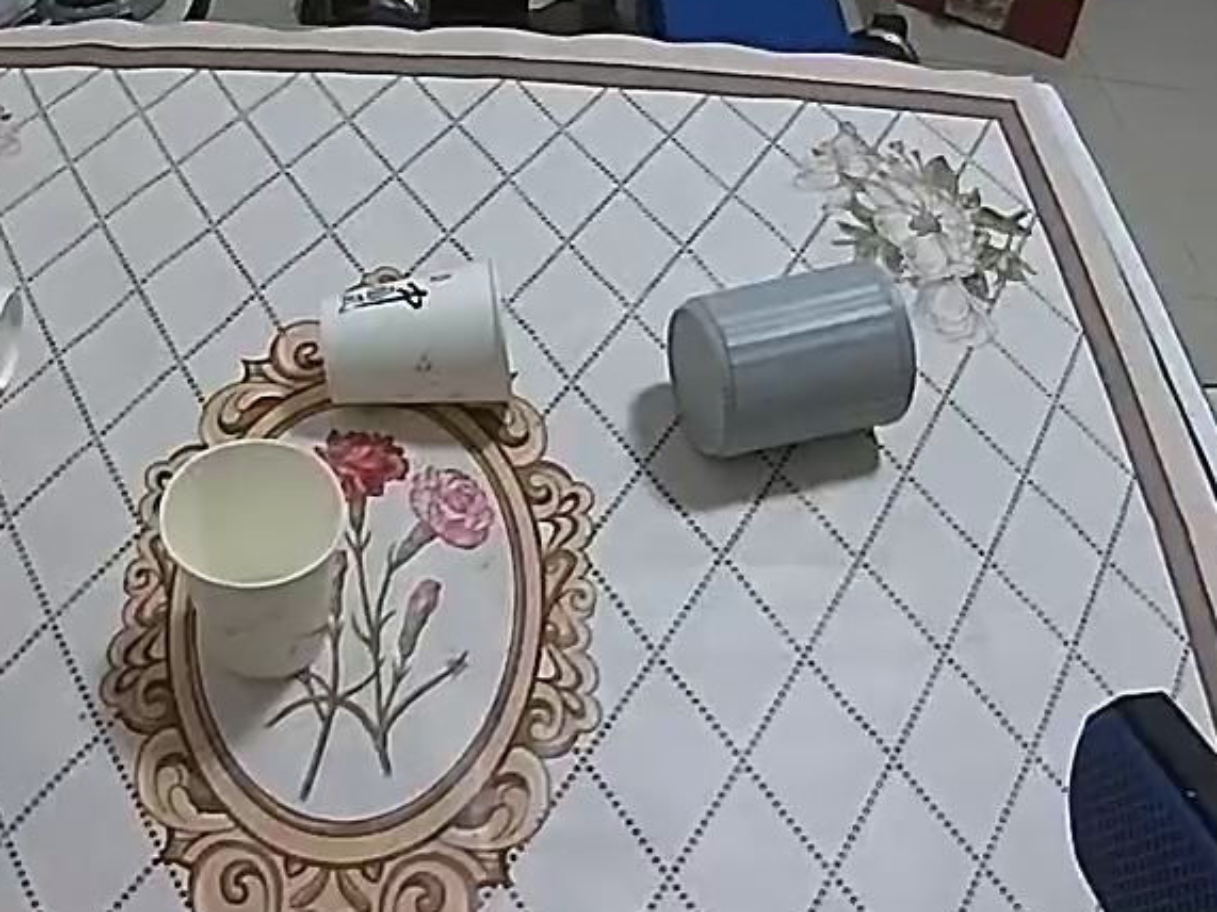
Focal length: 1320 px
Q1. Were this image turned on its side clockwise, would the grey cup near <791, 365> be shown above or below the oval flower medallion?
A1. below

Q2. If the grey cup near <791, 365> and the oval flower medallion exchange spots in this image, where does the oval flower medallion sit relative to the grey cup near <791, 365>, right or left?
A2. right

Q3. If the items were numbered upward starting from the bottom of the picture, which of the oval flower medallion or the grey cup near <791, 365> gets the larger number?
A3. the grey cup

